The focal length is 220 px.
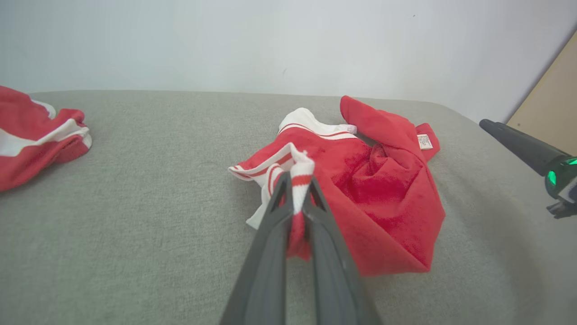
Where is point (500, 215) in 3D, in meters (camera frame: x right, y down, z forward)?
(0.278, 0.058, 0.279)

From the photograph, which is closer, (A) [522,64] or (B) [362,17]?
(B) [362,17]

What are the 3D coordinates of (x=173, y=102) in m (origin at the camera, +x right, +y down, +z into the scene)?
(-0.194, -0.115, 0.356)

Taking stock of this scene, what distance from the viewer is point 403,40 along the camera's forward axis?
689mm

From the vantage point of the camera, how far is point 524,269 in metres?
0.228

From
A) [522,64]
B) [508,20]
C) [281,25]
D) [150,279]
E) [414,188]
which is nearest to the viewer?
[150,279]

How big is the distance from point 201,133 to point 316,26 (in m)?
0.492

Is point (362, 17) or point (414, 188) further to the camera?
point (362, 17)

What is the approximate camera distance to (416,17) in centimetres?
65.7

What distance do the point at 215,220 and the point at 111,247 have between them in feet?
0.270

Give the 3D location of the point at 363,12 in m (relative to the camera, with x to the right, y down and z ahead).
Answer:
(0.205, -0.450, 0.602)

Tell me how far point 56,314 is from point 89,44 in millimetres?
579

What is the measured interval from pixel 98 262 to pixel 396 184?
0.877ft

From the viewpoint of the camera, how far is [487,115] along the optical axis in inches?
40.99

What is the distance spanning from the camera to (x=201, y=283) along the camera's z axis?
0.534ft

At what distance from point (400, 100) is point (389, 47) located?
0.760 ft

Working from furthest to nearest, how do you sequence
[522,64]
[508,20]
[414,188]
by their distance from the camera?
[522,64] → [508,20] → [414,188]

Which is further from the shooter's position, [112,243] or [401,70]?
[401,70]

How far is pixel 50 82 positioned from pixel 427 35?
1.067 m

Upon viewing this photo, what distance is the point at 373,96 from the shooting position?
30.62 inches

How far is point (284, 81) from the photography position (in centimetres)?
65.0

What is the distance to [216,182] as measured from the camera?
0.758 ft

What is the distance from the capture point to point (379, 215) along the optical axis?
0.194m
